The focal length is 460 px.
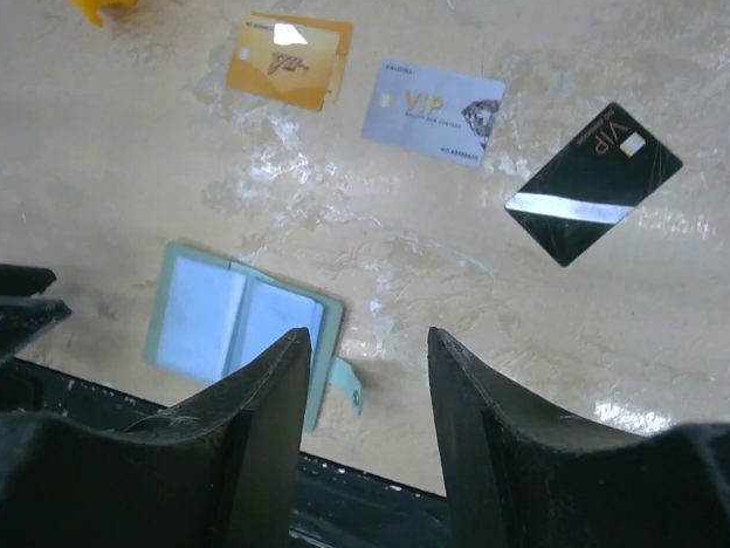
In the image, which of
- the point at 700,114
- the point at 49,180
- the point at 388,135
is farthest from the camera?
the point at 49,180

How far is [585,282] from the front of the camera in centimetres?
27.2

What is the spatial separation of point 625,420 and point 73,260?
0.464 m

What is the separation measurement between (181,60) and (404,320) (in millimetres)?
268

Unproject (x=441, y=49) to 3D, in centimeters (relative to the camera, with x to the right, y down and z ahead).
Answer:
(4.9, -14.3, 29.4)

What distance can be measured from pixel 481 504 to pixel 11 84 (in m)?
0.549

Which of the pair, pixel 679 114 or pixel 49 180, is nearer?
pixel 679 114

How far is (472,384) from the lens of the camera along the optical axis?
9.7 cm

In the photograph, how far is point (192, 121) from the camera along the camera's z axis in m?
0.366

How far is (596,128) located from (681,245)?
0.082m

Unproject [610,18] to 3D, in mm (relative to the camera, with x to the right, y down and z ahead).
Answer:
(139, -145, 259)

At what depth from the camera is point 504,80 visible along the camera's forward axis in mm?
281

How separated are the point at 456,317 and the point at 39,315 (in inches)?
11.06

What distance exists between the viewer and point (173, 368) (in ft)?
1.217

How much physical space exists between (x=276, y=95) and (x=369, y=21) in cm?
8.2

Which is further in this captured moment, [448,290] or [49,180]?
[49,180]

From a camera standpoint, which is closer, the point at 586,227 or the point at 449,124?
the point at 586,227

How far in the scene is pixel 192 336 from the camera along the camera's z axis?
1.190ft

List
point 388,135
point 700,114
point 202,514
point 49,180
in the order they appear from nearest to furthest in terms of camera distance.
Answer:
1. point 202,514
2. point 700,114
3. point 388,135
4. point 49,180

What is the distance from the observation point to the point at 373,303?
32.2 cm

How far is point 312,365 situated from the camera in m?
0.336

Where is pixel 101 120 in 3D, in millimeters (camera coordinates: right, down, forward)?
(-228, -133, 400)

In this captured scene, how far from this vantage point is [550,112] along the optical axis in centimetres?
27.3
